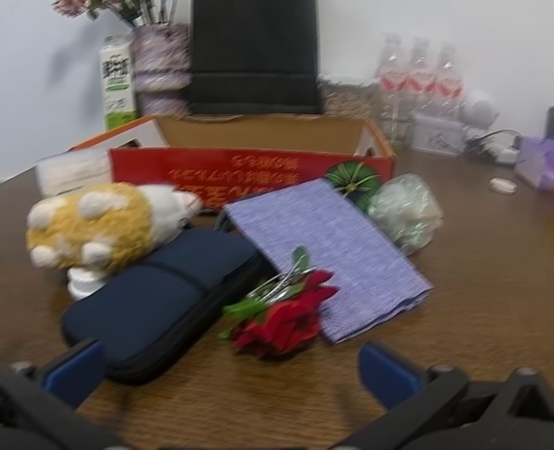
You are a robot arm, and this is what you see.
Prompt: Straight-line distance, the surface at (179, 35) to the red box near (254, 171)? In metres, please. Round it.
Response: 0.54 m.

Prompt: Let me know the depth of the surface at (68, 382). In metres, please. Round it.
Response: 0.09 m.

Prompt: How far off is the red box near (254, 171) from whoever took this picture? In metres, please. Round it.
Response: 0.35 m.

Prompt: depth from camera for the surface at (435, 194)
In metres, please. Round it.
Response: 0.48 m.

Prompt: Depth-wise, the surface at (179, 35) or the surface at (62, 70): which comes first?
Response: The surface at (179, 35).

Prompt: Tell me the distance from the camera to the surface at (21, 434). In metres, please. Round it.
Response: 0.05 m.

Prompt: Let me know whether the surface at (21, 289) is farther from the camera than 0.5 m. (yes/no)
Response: No.

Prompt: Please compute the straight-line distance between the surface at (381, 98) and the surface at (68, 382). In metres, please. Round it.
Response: 0.74 m.

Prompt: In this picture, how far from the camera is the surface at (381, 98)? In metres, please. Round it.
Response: 0.71 m.

